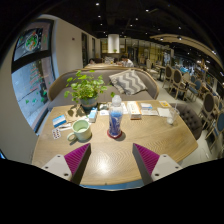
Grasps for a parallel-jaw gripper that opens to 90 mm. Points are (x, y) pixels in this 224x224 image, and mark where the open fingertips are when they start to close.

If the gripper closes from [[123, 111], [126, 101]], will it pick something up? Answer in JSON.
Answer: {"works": false, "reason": "misses"}

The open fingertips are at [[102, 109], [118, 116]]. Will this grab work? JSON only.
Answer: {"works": false, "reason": "misses"}

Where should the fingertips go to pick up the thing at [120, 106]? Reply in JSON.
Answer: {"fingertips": [[107, 102], [126, 103]]}

